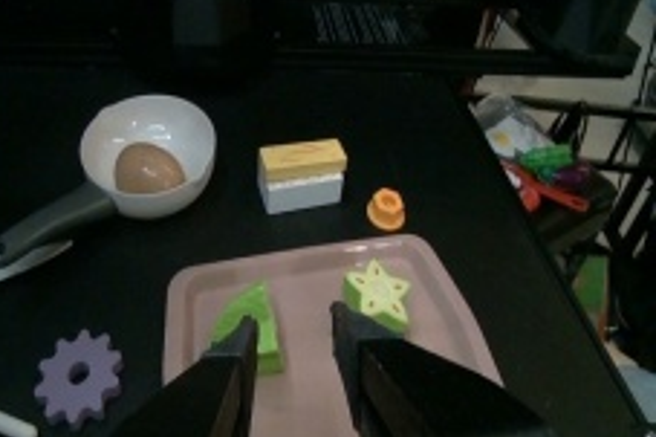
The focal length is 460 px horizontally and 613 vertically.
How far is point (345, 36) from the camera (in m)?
0.60
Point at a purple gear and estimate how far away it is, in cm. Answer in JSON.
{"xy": [76, 386], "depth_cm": 29.6}
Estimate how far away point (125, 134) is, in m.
0.44
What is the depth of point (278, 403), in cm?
30.4
